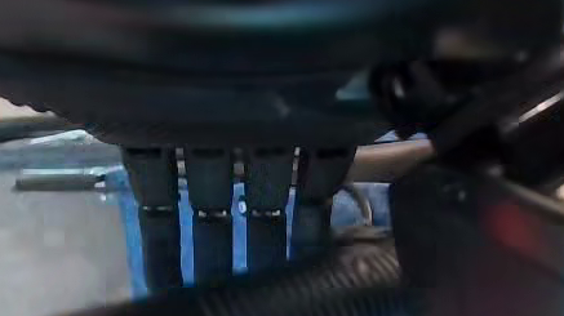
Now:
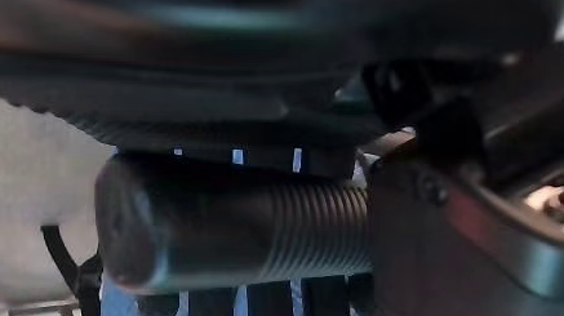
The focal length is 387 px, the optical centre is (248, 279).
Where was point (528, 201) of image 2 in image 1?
moved
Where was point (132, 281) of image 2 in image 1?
on the gripper
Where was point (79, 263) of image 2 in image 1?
out of view
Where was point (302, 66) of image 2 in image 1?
on the gripper
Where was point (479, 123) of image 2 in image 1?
on the gripper
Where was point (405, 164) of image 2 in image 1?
on the gripper
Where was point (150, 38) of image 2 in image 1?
on the gripper
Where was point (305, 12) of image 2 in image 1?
on the gripper
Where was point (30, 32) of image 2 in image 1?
on the gripper
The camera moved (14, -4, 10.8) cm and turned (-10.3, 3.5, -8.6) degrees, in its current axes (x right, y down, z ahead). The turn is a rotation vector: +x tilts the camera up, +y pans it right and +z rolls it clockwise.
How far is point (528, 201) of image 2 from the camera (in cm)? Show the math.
Same point in image 1: it moved, so can't triangulate
Estimated depth ≈ 5.4 cm
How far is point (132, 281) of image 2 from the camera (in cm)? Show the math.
Same point in image 1: it moves with the camera, so can't triangulate
Estimated depth ≈ 7.8 cm
